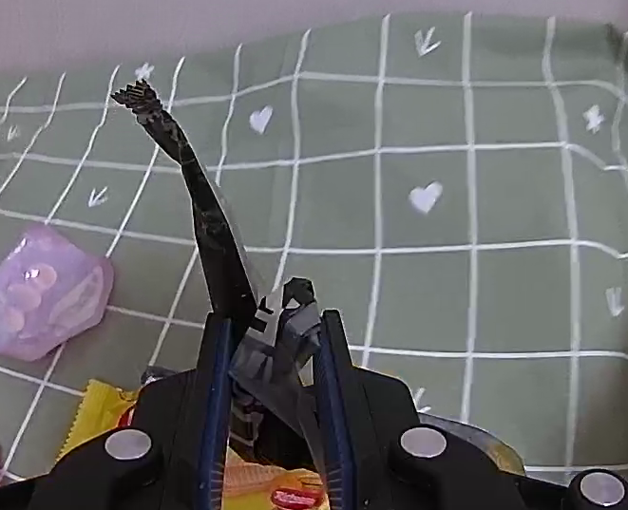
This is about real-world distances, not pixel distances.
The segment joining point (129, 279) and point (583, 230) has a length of 8.8 inches.
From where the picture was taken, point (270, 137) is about 12.6 inches away.
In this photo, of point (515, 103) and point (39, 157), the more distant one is point (39, 157).
